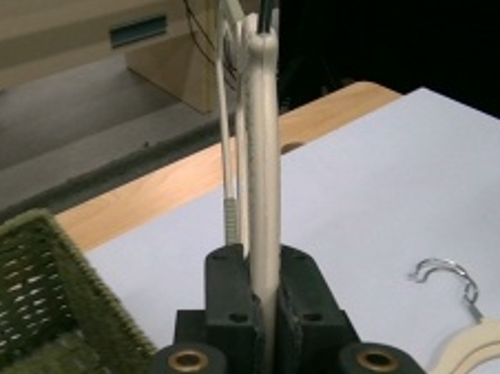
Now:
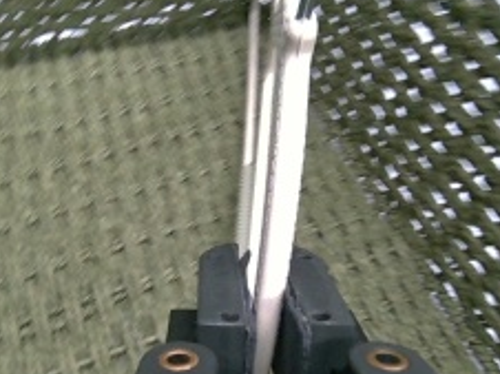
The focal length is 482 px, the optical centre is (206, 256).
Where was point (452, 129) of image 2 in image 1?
out of view
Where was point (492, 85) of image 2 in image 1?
out of view
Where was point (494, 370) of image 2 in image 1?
out of view
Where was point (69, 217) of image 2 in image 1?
out of view
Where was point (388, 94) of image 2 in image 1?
out of view
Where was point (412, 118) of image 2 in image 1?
out of view
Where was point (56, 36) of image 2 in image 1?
out of view
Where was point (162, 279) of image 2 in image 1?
out of view
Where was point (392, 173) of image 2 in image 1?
out of view
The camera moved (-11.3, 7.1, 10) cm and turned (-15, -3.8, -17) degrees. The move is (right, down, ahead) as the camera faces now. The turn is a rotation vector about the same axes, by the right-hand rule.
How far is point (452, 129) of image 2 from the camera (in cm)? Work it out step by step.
Same point in image 1: out of view, so can't triangulate
Depth by eye ≈ 19.4 cm
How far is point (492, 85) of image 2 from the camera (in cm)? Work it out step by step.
Same point in image 1: out of view, so can't triangulate
Depth by eye ≈ 17.2 cm
